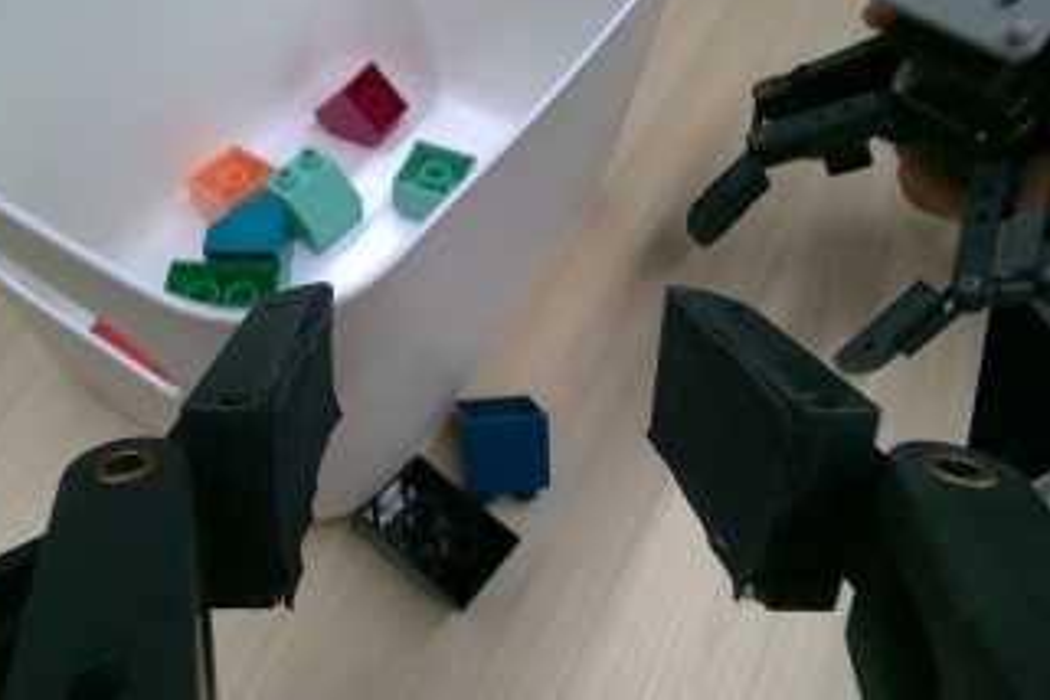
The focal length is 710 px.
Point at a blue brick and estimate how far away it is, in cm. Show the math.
Pixel: (505, 446)
Opposite edges: (463, 452), (547, 445)
Size in the image = √((547 - 463)² + (452 - 445)²) = 84 px
True size ≈ 3.2 cm
Depth = focal length × true size / size in the image = 710 × 3.2 / 84 = 27.0 cm
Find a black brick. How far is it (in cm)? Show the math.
Pixel: (436, 531)
Opposite edges: (384, 490), (489, 578)
Size in the image = √((489 - 384)² + (578 - 490)²) = 137 px
True size ≈ 4.7 cm
Depth = focal length × true size / size in the image = 710 × 4.7 / 137 = 24.4 cm
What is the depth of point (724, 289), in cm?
34.0
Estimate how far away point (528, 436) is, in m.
0.262
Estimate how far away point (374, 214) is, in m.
0.352
